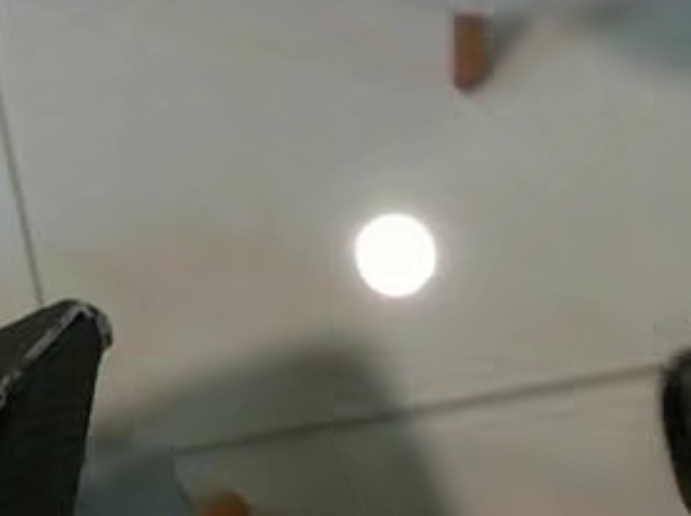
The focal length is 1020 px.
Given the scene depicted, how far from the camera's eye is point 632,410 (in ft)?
2.456

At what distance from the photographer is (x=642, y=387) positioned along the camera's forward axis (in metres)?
0.744

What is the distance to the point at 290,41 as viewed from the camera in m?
0.809

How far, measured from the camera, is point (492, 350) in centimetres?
78.1

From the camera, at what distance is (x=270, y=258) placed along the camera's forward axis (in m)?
0.836

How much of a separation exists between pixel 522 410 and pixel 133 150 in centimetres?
38.2

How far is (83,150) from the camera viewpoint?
0.864 metres

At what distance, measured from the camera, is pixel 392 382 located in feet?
2.657

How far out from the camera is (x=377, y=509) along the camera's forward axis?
82.4cm

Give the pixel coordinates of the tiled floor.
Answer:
(535, 260)

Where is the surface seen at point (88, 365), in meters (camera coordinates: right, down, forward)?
(-0.027, 0.011, 0.106)

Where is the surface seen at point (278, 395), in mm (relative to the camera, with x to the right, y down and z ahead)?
(-56, 112, 837)
